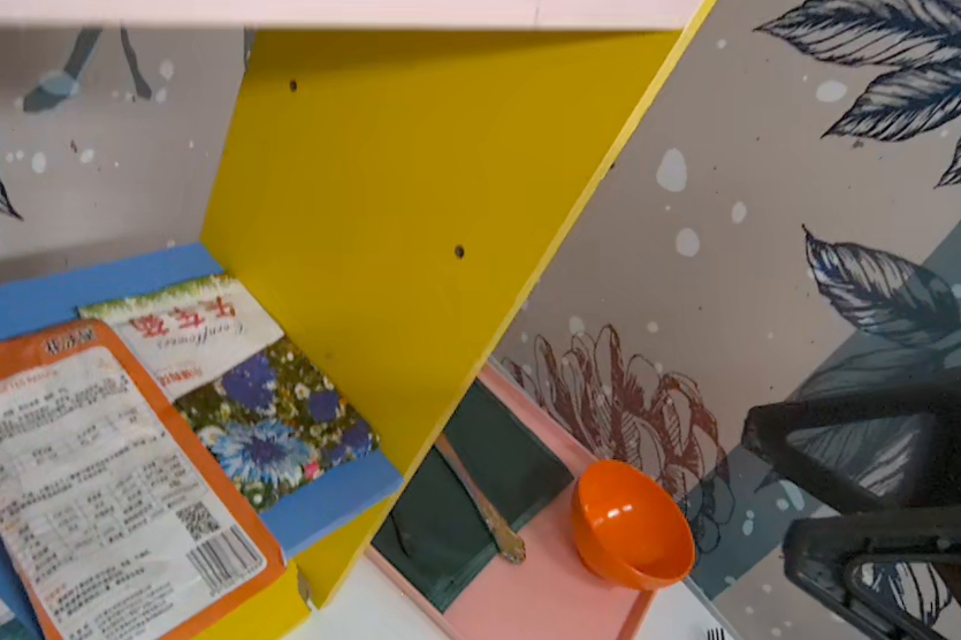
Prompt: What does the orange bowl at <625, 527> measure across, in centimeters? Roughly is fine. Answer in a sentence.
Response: Measured across, the orange bowl at <625, 527> comes to 10 centimeters.

